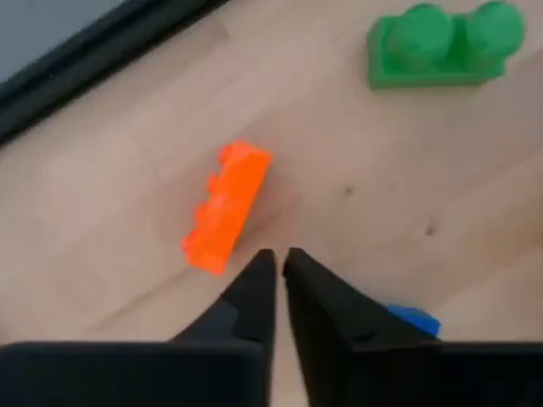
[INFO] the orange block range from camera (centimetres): 17.9
